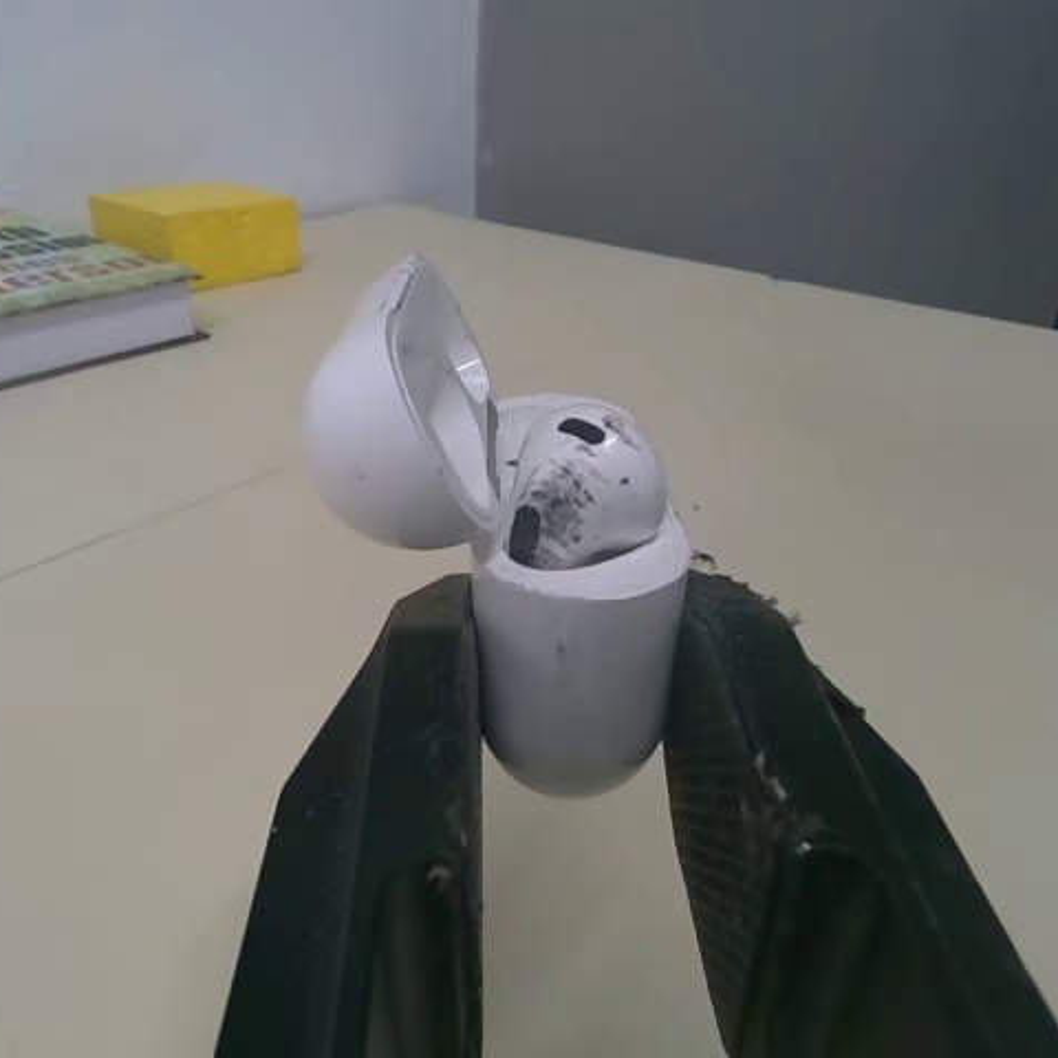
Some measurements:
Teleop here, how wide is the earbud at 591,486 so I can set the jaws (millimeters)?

13

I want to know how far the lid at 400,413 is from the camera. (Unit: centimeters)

7.1

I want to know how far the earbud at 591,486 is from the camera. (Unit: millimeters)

75

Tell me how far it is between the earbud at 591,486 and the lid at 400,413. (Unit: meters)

0.018

